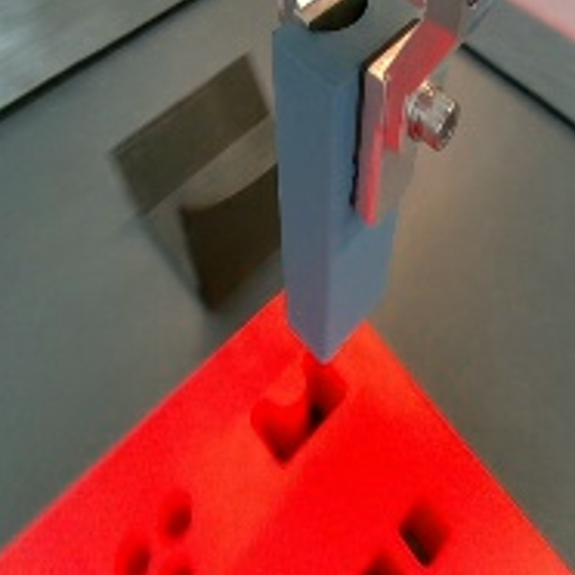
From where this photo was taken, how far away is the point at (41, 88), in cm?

42.3 centimetres

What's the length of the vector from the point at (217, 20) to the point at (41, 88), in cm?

16.0 centimetres

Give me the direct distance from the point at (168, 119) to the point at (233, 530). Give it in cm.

22.2 centimetres

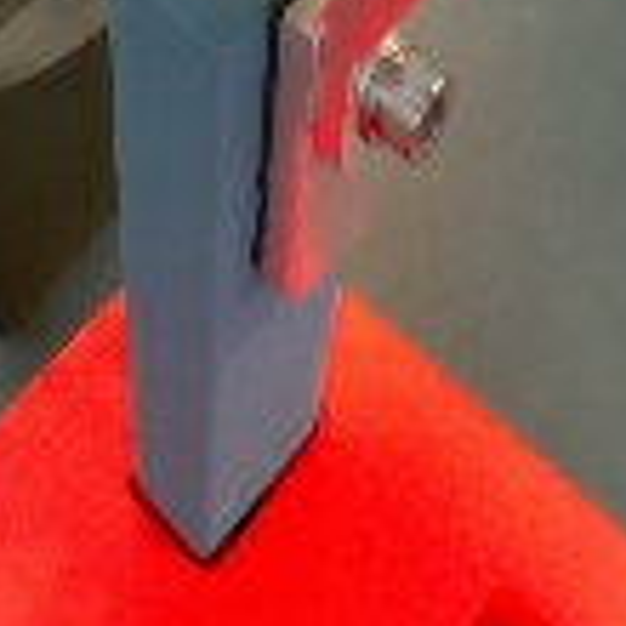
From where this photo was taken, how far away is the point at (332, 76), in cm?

11.7 centimetres

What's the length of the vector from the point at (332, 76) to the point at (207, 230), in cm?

2.7 centimetres

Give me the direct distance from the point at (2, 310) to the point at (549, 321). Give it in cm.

17.1 centimetres

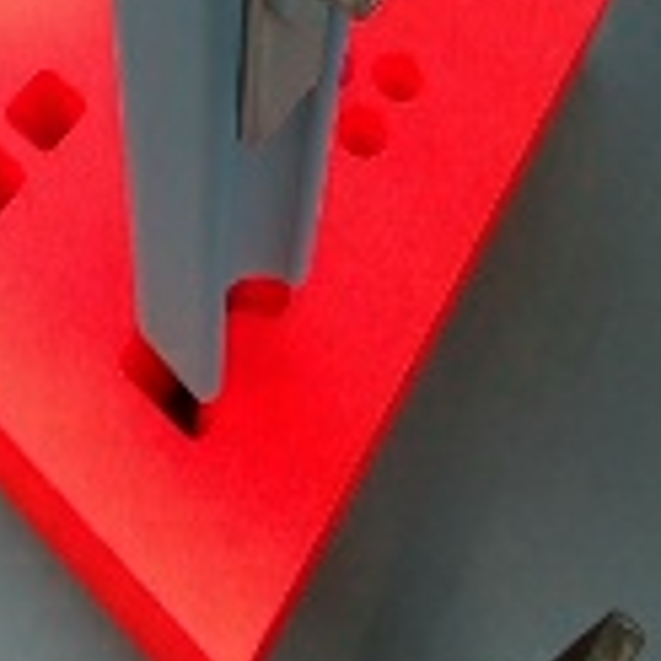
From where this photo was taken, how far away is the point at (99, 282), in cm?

20.6 centimetres

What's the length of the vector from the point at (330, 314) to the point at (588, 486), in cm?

9.7 centimetres

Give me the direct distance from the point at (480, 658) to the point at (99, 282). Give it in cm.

12.6 centimetres

